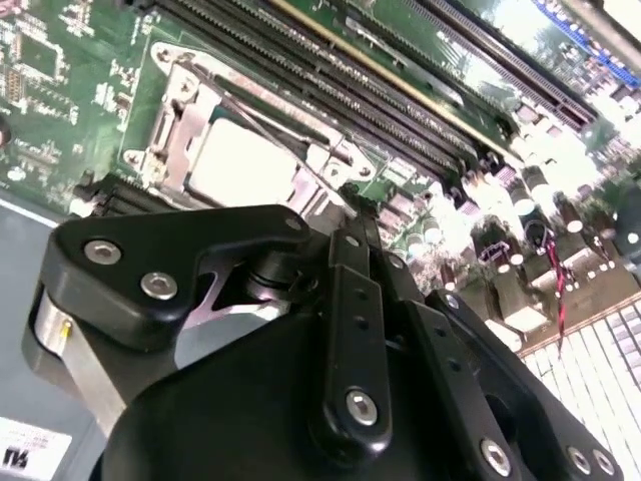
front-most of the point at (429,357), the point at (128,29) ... The point at (429,357).
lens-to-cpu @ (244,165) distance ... 6.9 inches.
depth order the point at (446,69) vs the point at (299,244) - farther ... The point at (446,69).
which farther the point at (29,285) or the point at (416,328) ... The point at (29,285).
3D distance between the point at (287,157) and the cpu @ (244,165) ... 0.8 inches.
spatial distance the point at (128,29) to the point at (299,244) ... 4.4 inches.
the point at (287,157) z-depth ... 6.7 inches.
